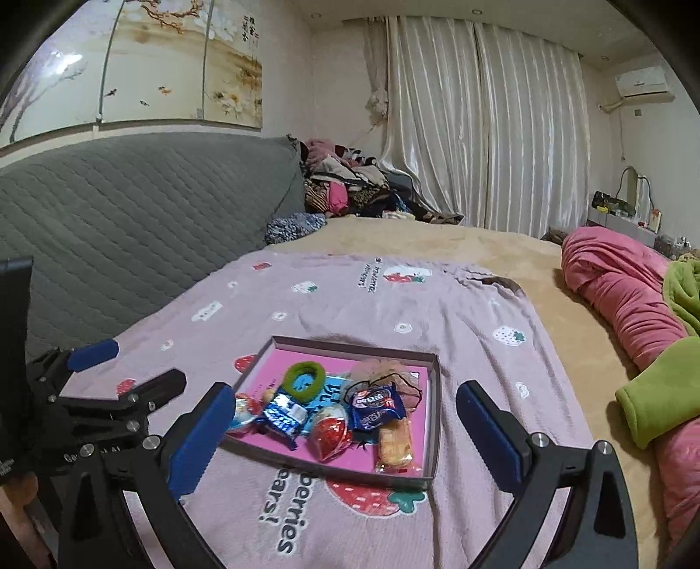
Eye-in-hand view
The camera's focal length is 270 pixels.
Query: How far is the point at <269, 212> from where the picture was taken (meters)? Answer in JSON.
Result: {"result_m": 1.289}
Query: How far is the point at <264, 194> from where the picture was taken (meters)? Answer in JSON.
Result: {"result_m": 1.245}
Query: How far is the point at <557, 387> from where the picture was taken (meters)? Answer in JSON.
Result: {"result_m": 0.344}
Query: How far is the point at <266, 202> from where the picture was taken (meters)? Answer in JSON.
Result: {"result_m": 1.262}
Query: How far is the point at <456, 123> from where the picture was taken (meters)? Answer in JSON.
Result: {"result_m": 1.904}
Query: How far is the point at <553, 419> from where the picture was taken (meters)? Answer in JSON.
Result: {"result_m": 0.294}
